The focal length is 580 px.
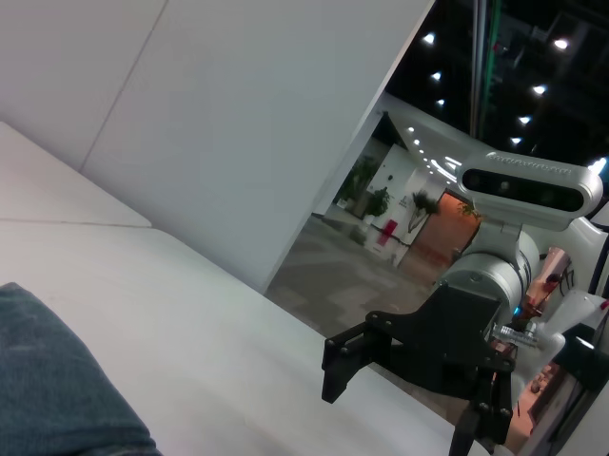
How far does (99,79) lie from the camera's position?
3.205ft

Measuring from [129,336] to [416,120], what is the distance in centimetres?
542.7

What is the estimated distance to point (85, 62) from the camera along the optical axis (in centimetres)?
98.4

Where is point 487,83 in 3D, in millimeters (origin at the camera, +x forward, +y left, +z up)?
(5068, -1645, 1291)

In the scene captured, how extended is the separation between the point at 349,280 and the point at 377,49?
388.9cm

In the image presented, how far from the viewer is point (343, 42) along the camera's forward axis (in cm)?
87.1

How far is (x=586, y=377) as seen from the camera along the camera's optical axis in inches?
67.67

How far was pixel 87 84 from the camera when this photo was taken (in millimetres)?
983

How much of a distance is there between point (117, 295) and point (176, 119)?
0.430m

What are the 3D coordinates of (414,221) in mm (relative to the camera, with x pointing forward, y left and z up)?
(5686, -1142, 95)

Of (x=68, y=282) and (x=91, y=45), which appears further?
(x=91, y=45)

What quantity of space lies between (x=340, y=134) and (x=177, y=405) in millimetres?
532

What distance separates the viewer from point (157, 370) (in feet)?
1.595

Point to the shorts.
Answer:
(57, 379)

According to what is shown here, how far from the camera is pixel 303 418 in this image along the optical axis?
1.809 feet

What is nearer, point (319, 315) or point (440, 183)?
point (319, 315)

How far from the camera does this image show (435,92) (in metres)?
5.741

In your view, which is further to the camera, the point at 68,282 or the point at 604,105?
the point at 604,105
